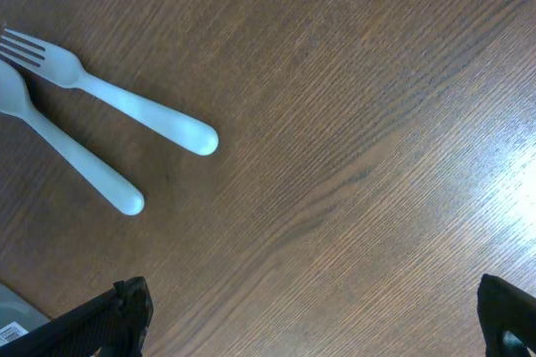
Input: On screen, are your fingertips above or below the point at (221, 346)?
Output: above
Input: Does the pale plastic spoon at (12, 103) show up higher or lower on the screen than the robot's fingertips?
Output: higher
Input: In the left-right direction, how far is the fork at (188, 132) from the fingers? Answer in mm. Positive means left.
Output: 83
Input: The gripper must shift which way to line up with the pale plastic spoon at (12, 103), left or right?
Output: left
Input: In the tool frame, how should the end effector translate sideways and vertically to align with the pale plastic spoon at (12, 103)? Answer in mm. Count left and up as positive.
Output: (212, 24)
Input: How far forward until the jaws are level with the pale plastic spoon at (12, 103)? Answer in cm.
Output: 15.7
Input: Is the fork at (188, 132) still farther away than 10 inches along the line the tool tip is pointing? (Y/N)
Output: N
